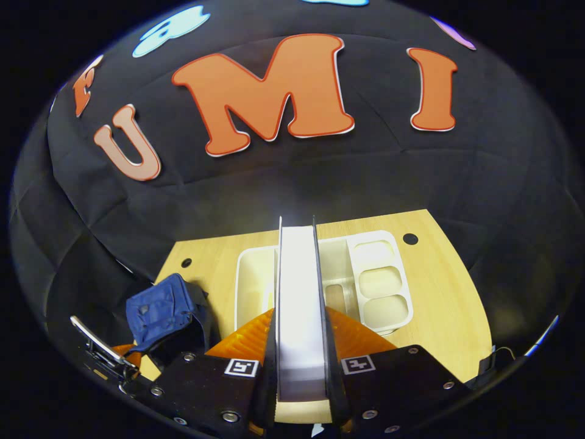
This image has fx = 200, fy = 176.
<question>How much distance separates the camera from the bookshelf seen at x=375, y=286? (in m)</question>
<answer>I'd say 0.351 m.</answer>
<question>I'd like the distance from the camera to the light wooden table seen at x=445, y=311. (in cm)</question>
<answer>About 36.9 cm.</answer>
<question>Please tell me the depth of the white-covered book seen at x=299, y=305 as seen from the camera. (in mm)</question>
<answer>Around 133 mm.</answer>
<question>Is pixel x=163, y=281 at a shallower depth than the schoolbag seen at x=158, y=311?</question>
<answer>No</answer>
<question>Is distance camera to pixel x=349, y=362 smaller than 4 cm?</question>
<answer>No</answer>
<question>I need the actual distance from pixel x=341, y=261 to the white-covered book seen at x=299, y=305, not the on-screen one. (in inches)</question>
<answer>That's roughly 14.5 in.</answer>
